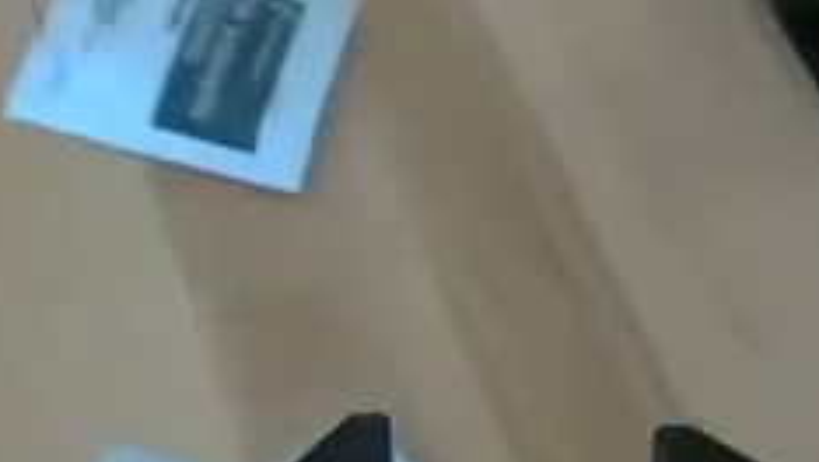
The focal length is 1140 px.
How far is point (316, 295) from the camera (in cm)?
20.5
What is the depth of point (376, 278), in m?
0.21
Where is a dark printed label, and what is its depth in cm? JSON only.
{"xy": [239, 29], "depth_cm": 22.4}
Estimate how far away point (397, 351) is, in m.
0.20
